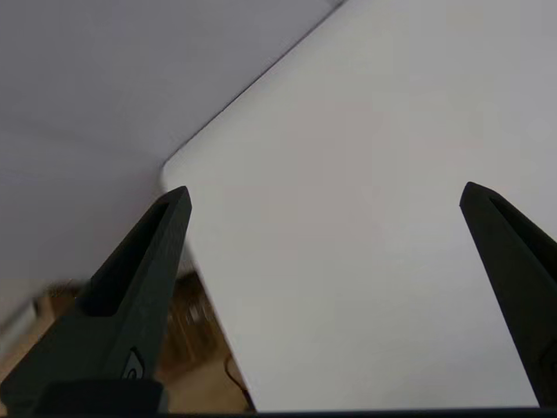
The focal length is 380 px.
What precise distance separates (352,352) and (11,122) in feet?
1.74

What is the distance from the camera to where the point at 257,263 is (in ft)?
1.91

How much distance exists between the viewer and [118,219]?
80.0 centimetres

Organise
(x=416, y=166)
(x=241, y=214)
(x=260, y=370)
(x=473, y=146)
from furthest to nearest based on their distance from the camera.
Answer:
(x=241, y=214)
(x=260, y=370)
(x=416, y=166)
(x=473, y=146)

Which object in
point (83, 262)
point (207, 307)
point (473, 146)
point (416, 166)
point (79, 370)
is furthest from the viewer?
point (207, 307)

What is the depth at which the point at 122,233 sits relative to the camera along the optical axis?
0.85 meters

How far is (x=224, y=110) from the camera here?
0.65 meters

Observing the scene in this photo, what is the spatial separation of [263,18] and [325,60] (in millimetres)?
108

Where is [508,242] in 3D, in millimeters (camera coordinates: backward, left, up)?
(-96, -62, -9)

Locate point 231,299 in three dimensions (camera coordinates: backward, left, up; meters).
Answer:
(-0.600, 0.074, -0.144)

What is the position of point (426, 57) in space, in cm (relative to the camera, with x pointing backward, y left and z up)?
(-48.1, -19.5, 20.0)

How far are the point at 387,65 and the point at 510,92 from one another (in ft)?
0.53

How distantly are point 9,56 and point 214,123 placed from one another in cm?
29.8

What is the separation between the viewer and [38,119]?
507 mm

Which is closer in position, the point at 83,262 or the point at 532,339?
the point at 532,339

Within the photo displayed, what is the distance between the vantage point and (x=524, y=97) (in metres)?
0.42

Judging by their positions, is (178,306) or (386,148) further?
(178,306)

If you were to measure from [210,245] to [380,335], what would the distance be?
0.31 meters

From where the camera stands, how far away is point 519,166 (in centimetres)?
41.1

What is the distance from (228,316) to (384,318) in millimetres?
251

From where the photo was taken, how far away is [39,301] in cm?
108.1

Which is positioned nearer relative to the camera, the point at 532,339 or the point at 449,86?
the point at 532,339

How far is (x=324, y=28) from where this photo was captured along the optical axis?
22.36 inches
